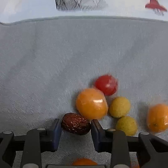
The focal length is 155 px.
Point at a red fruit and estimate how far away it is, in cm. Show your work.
Location: (106, 85)
Endpoints: (98, 77), (116, 91)
Span in pixels = sqrt((116 - 98)^2 + (91 - 77)^2) = 23 px
Physical span: about 3.1 cm
Distance = focal length * physical span / span in pixels = 155 * 3.1 / 23 = 20.9 cm
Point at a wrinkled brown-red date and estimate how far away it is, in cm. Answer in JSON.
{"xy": [75, 123], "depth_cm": 15.0}
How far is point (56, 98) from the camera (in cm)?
20.4
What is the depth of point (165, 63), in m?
0.26
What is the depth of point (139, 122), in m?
0.20
